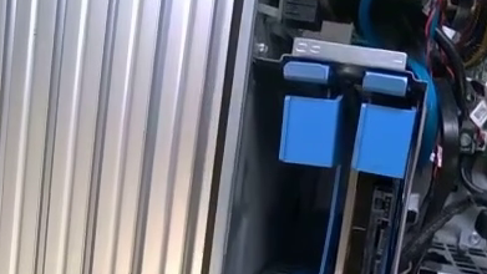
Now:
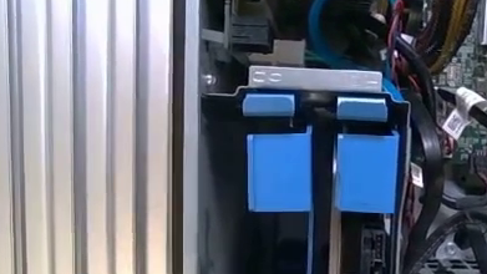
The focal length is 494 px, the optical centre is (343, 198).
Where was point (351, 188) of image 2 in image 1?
[368, 151]
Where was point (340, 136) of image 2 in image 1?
[363, 105]
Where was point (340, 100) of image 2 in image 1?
[367, 74]
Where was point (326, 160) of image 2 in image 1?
[353, 127]
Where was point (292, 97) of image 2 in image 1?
[327, 68]
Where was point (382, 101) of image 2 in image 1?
[404, 79]
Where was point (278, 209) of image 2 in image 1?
[304, 162]
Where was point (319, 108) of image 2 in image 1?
[350, 81]
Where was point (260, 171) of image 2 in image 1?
[293, 127]
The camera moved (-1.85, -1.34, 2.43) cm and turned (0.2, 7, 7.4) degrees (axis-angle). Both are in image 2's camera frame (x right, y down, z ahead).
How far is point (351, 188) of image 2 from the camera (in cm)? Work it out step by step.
Match in image 1: (368, 151)
Lens distortion: small
Corrected for the turn = (368, 151) rotated by (-0.2, -7, -7.4) degrees = (302, 154)
Shift in x = 302 − 351 = -49 px
Pixels from centre = 302 − 343 = -41 px
Depth = (focal length × move right − pixels from centre × move ahead) ÷ shift = (494 × (-1.85) − (-41) × 2.43) ÷ (-49) = (-913.9 − (-99.63)) ÷ (-49) = -814.27 ÷ (-49) = 16.6 cm
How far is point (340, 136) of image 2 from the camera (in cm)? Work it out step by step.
Match in image 1: (363, 105)
Lens distortion: small
Corrected for the turn = (363, 105) rotated by (-0.2, -7, -7.4) degrees = (291, 109)
Shift in x = 291 − 340 = -49 px
Pixels from centre = 291 − 343 = -52 px
Depth = (focal length × move right − pixels from centre × move ahead) ÷ shift = (494 × (-1.85) − (-52) × 2.43) ÷ (-49) = (-913.9 − (-126.36)) ÷ (-49) = -787.54 ÷ (-49) = 16.1 cm
